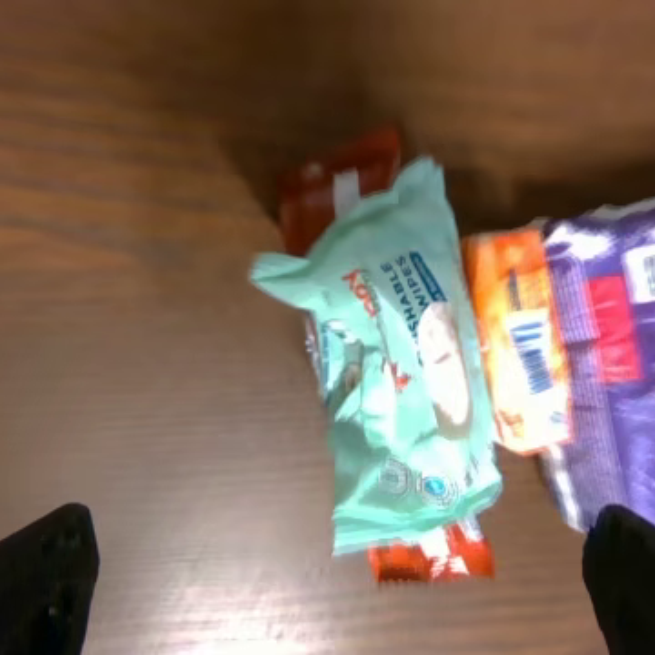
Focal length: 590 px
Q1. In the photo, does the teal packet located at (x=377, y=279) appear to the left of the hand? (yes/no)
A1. No.

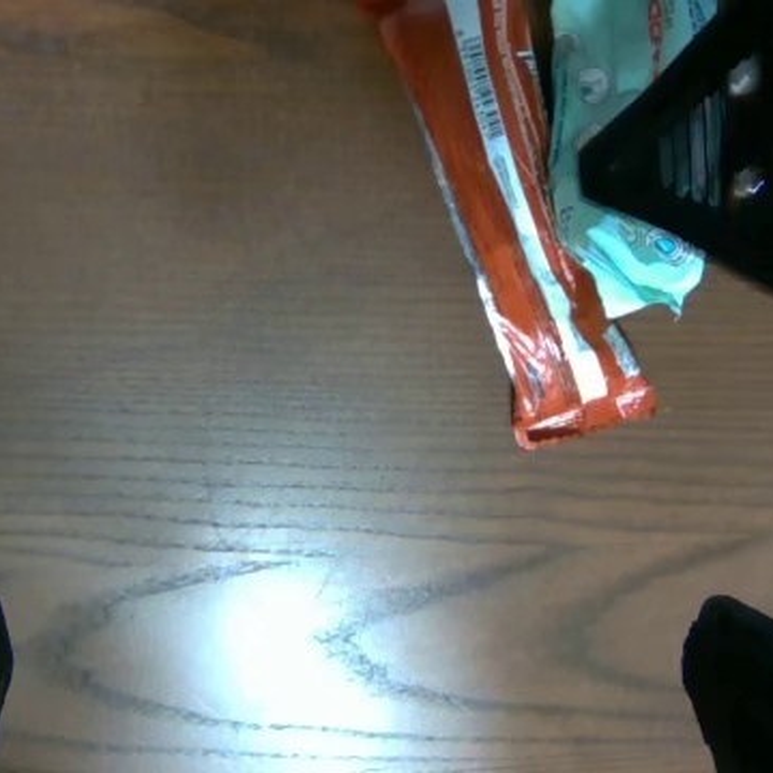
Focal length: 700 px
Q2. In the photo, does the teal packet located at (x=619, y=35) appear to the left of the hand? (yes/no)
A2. No.

